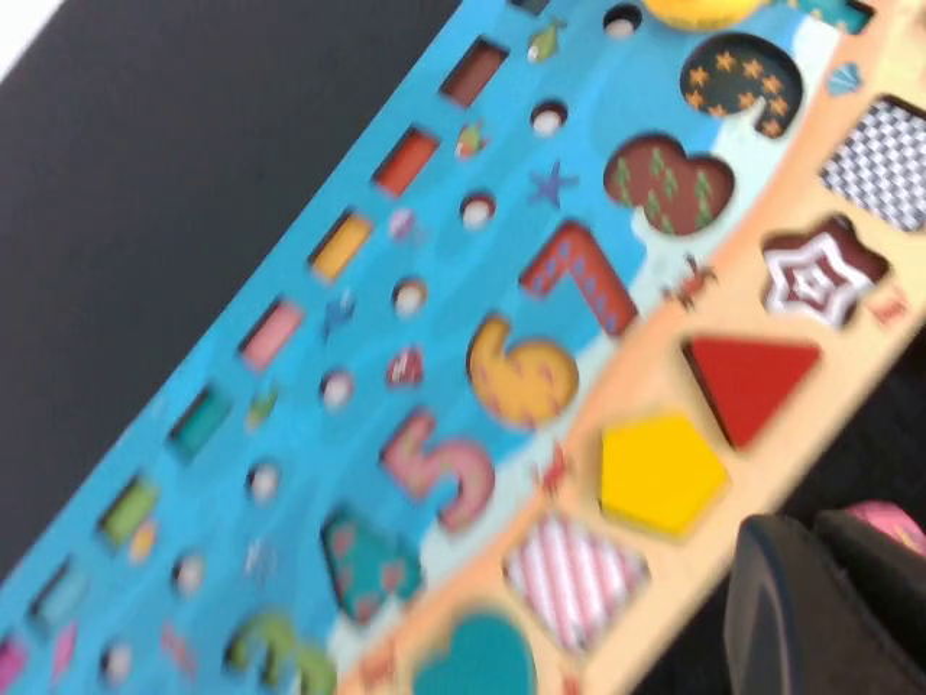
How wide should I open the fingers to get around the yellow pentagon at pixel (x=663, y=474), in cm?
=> 3.5 cm
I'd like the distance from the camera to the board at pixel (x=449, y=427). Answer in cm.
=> 27.3 cm
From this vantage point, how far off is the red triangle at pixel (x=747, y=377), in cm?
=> 25.1 cm
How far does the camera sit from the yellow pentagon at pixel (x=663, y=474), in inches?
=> 9.9 in
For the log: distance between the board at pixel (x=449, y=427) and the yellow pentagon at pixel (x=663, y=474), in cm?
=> 6.6 cm
